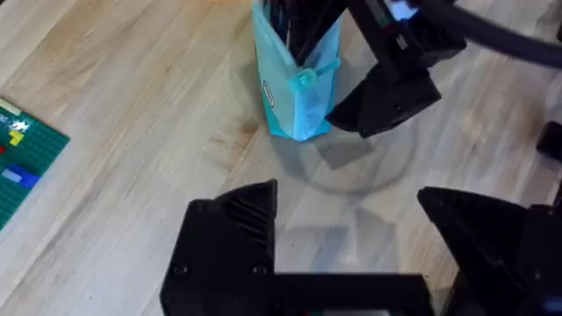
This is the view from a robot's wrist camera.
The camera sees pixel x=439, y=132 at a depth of 40.9 cm.
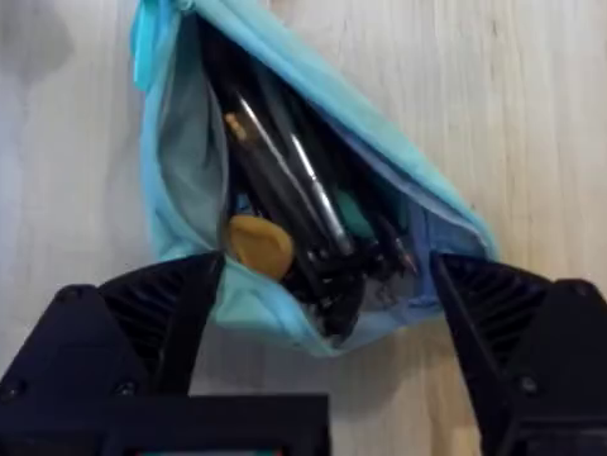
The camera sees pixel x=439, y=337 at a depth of 26.6 cm.
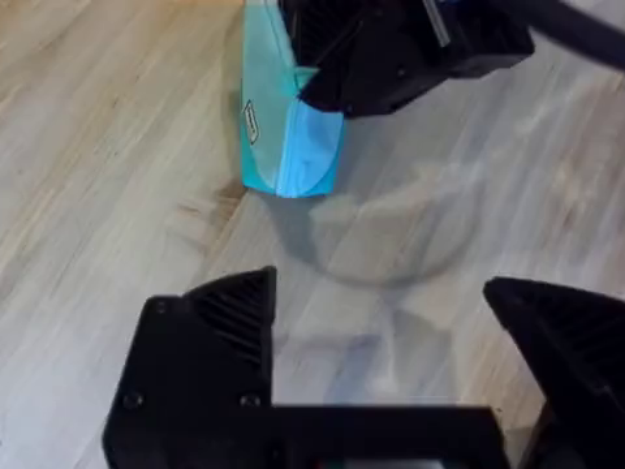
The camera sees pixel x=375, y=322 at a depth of 38.6 cm.
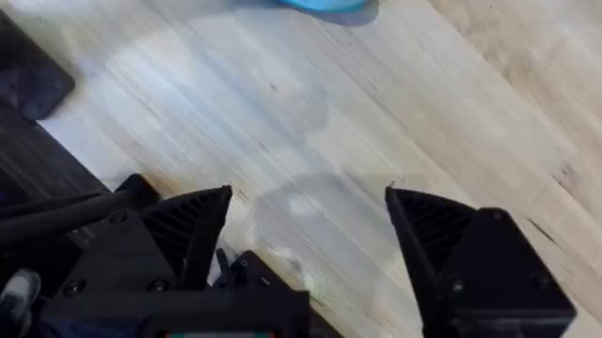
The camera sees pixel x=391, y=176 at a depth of 43.7 cm.
